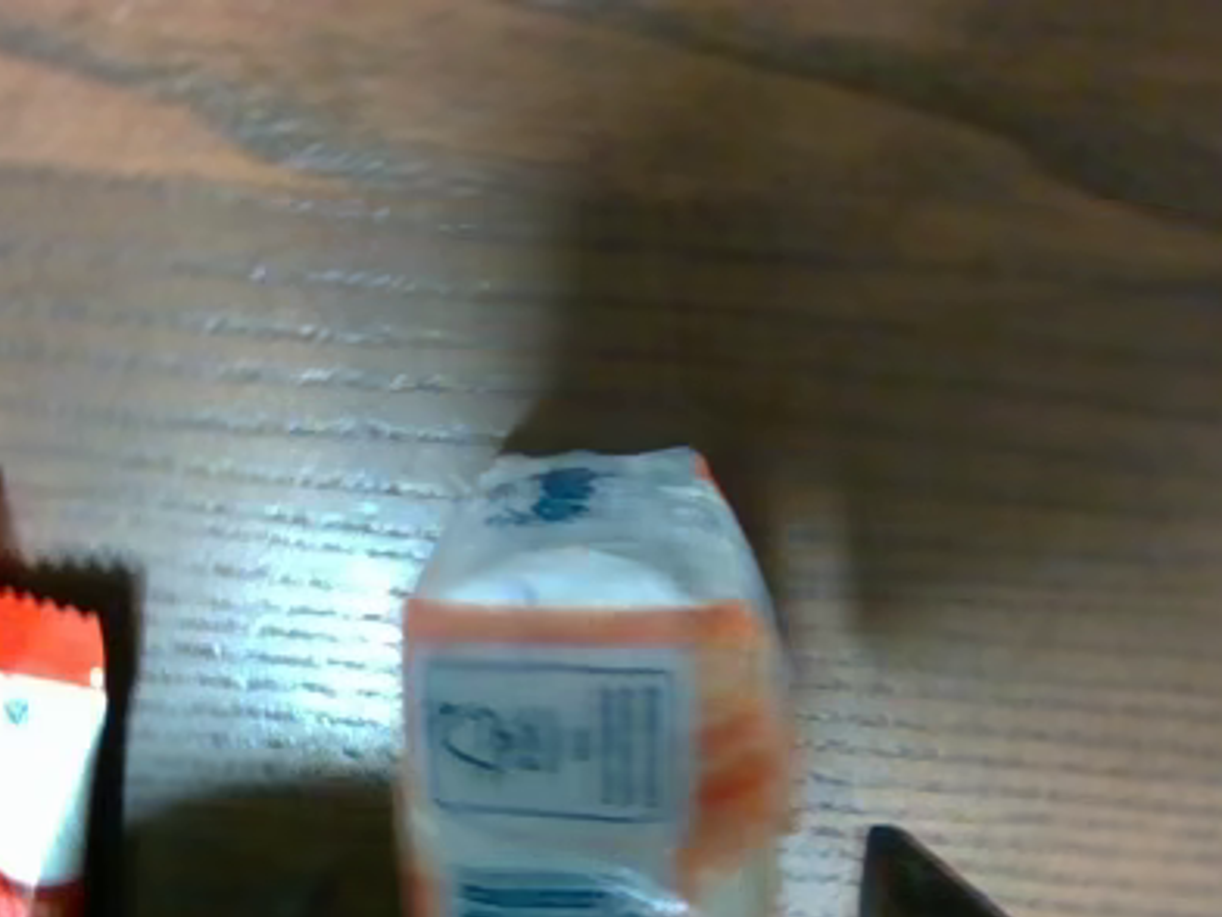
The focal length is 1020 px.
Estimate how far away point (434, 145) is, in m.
0.106
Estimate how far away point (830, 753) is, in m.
0.122
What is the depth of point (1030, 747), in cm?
12.0
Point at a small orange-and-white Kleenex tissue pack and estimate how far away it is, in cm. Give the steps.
Pixel: (600, 775)
Edges: (403, 786), (790, 786)
Apparent size = 790 - 403 = 387 px
Physical size ~ 2.6 cm
Distance from the camera = focal length * physical size / apparent size = 1020 * 2.6 / 387 = 6.9 cm
